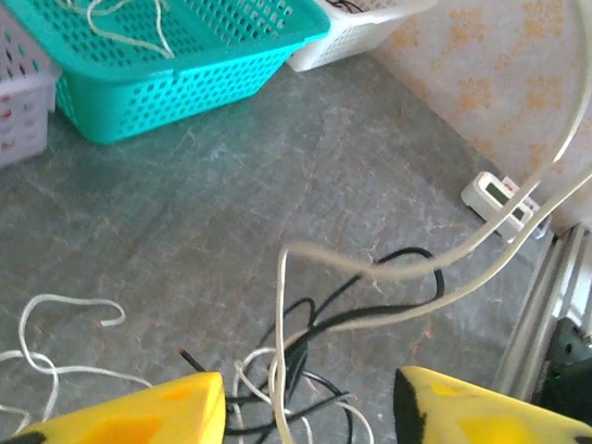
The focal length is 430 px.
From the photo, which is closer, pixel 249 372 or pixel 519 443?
pixel 519 443

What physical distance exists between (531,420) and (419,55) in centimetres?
67.4

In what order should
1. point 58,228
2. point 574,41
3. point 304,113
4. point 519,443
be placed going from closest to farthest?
point 519,443 < point 58,228 < point 304,113 < point 574,41

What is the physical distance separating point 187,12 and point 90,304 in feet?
1.162

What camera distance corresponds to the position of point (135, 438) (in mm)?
67

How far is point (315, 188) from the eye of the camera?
42.9 cm

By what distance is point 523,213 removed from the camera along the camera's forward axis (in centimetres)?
52.1

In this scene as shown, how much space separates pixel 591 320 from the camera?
0.497m

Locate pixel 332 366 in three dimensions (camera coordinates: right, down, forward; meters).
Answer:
(0.029, 0.112, 0.327)

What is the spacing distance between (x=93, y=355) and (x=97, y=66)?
0.174 meters

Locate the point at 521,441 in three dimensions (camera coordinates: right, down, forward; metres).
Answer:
(0.037, 0.035, 0.067)

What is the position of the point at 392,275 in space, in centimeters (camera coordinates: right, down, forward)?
(9.3, 5.1, 40.6)

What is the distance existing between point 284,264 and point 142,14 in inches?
12.50

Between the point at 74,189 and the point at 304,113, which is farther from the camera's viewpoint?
the point at 304,113

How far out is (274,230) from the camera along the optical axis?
0.378 m

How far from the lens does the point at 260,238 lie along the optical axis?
1.204ft

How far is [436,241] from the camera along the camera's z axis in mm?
462

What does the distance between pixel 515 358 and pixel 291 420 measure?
0.832 ft

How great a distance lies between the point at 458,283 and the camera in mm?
439

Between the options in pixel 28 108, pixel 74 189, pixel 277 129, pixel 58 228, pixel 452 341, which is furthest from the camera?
pixel 277 129

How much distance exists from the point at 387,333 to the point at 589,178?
1.424 feet

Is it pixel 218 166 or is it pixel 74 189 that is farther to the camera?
pixel 218 166

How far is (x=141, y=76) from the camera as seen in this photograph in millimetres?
264
